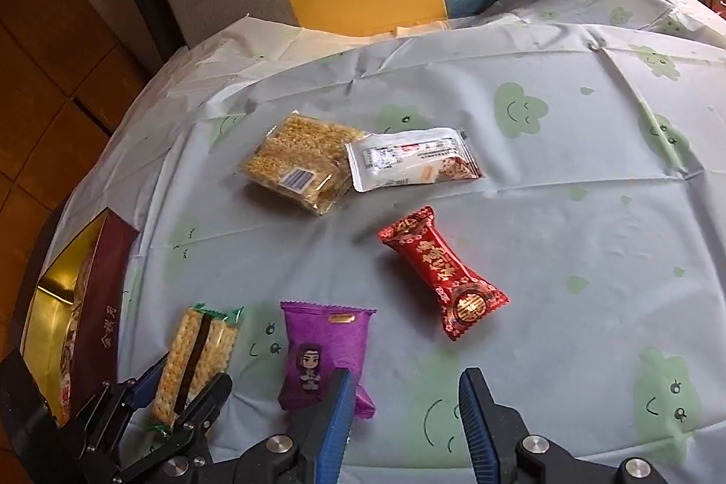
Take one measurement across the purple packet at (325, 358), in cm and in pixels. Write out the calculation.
Physical size ≈ 4.1 cm
Endpoints: (287, 356), (364, 362)
Size in pixels = √((364 - 287)² + (362 - 356)²) = 77 px
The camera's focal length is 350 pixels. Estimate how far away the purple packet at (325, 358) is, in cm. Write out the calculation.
Distance from the camera = focal length · physical size / size in pixels = 350 · 4.1 / 77 = 18.6 cm
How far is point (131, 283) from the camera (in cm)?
28.6
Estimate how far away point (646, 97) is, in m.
0.223
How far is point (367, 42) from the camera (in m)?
0.675
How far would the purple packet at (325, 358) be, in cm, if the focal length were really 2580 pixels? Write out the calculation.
Distance from the camera = focal length · physical size / size in pixels = 2580 · 4.1 / 77 = 137.4 cm
